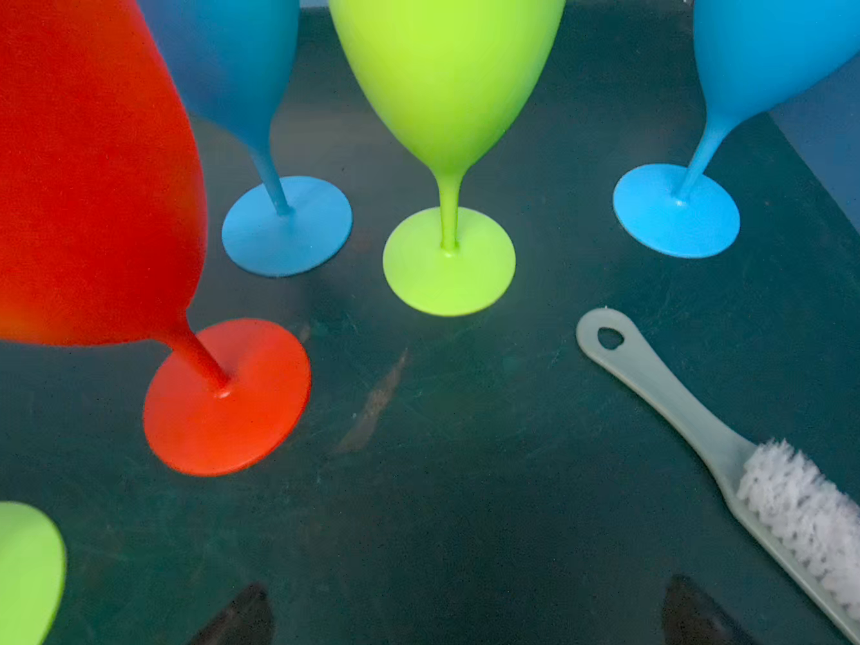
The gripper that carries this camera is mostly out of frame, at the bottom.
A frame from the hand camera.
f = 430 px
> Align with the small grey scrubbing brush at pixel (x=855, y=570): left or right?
right
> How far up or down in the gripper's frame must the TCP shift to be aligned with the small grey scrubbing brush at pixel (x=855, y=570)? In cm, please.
4.8 cm down
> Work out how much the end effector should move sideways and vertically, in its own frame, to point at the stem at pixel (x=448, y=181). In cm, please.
0.2 cm left, 6.5 cm up
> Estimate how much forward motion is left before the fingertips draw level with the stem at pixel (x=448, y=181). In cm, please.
about 13.8 cm
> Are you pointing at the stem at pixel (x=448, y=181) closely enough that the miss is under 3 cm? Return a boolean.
false
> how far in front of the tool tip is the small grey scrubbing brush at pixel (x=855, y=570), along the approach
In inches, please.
about 1.7 in
